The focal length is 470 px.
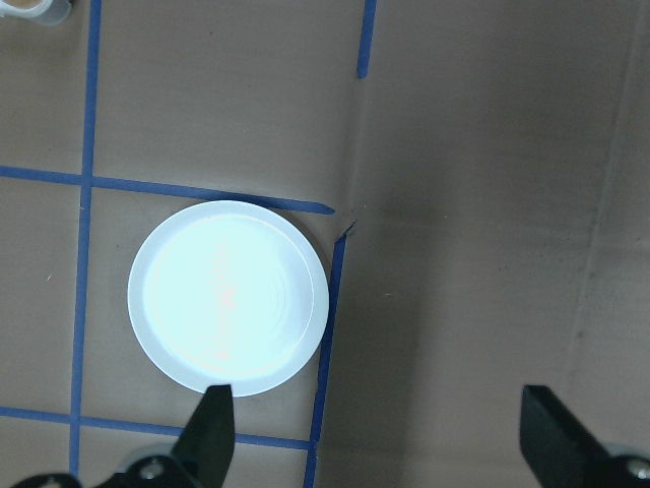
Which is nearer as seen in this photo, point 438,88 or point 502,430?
point 438,88

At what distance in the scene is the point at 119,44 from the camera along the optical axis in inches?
16.31

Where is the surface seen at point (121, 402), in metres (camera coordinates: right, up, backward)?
(-0.204, -0.154, -0.461)

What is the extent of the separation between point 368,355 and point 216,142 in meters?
0.244

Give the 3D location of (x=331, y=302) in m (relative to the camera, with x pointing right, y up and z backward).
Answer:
(0.002, -0.055, -0.446)

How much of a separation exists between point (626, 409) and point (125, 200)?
0.521 m

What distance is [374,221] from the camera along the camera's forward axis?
0.435m

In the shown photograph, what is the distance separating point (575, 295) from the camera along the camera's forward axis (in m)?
0.444

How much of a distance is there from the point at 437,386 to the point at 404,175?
0.678 feet

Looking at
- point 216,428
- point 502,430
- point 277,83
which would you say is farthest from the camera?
point 502,430

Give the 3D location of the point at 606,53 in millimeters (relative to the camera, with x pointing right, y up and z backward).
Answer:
(245, 169, -414)

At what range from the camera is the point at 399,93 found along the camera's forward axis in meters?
0.419

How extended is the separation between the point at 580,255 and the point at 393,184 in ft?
0.616

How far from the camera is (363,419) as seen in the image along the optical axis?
1.516ft

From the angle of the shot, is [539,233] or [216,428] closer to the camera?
[216,428]

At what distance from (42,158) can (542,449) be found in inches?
18.11

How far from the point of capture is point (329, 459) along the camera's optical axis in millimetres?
468

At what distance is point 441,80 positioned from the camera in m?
0.417

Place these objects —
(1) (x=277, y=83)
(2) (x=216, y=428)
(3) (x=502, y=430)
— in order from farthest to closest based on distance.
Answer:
(3) (x=502, y=430) > (1) (x=277, y=83) > (2) (x=216, y=428)

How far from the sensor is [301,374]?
456mm

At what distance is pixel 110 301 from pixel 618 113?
1.636ft

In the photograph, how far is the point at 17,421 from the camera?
18.26 inches

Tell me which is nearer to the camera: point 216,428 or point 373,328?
point 216,428
